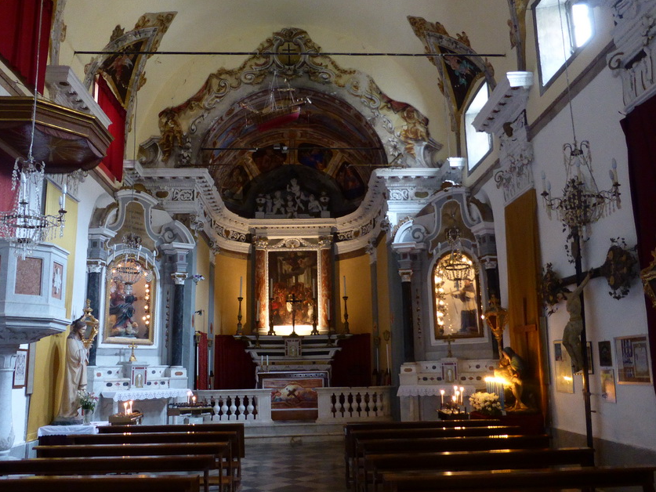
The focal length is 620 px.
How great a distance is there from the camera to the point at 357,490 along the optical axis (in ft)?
22.1

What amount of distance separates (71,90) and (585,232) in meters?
8.20

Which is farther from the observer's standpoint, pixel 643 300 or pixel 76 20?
pixel 76 20

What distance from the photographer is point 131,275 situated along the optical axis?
44.6 ft

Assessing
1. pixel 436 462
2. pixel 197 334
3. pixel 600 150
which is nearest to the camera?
pixel 436 462

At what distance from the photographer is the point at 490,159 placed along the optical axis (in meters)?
12.5

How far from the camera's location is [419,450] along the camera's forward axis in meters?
6.23

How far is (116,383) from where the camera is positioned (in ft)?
39.4

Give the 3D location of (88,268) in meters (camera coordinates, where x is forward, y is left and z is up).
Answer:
(12.58, 4.92, -0.46)

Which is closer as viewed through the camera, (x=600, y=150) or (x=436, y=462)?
(x=436, y=462)

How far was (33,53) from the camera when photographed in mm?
9226

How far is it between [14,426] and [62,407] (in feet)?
3.53

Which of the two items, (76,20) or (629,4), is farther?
(76,20)

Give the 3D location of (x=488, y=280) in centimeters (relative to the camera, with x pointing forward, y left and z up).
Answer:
(1277, -328, -71)

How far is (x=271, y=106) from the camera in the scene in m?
16.7

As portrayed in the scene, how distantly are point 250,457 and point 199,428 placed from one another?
7.46 feet

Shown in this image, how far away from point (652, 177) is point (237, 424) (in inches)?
230

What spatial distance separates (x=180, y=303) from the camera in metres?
14.4

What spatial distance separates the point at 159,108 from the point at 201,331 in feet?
19.1

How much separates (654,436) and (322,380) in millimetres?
10180

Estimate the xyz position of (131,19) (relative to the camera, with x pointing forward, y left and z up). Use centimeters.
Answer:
(1246, 397, 456)

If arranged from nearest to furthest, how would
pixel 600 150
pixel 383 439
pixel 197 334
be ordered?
pixel 383 439
pixel 600 150
pixel 197 334

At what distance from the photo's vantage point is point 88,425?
9642 millimetres
